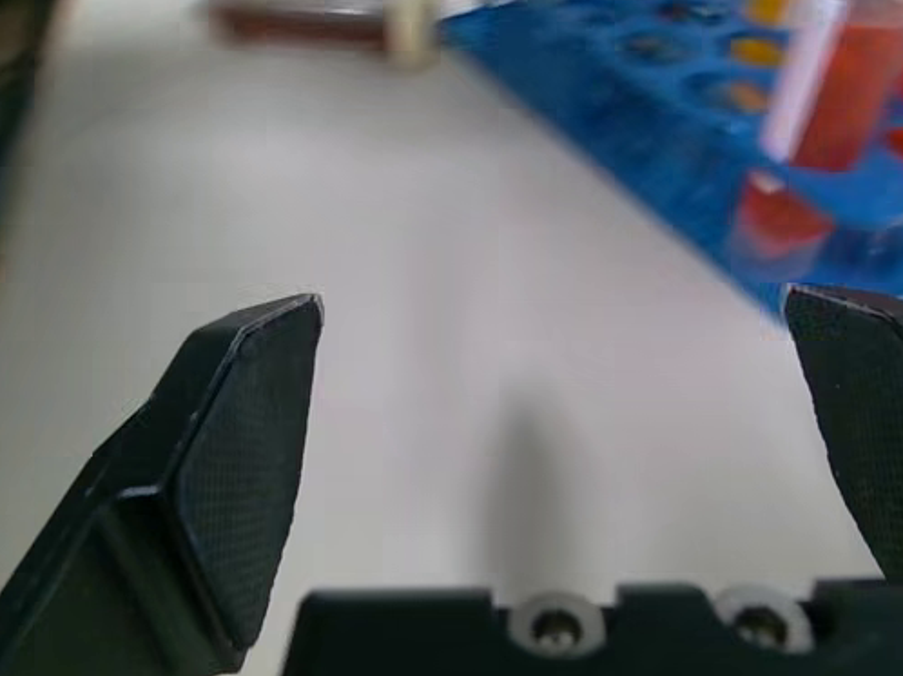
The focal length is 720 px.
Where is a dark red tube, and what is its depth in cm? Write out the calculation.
Pixel: (309, 11)
Edges: (210, 22), (437, 27)
Apparent span = √((437 − 210)² + (27 − 22)²) = 227 px
Physical span ≈ 10.3 cm
Depth = focal length × physical span ÷ apparent span = 720 × 10.3 ÷ 227 = 32.7 cm
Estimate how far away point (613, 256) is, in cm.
23.6
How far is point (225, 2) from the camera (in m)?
0.318
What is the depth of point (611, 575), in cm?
15.5
